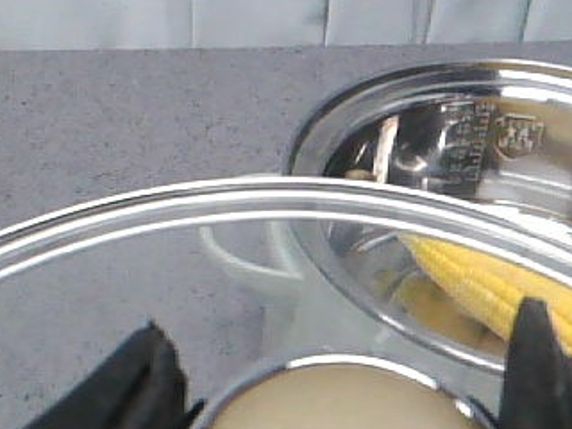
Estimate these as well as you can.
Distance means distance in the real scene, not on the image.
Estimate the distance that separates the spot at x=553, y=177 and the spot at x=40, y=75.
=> approximately 0.419 m
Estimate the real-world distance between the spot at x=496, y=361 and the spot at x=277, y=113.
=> approximately 0.438 m
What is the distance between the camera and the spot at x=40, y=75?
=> approximately 0.711 m
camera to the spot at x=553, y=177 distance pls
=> approximately 0.492 m
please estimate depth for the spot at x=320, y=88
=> approximately 0.717 m
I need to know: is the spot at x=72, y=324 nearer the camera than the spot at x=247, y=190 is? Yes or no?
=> no
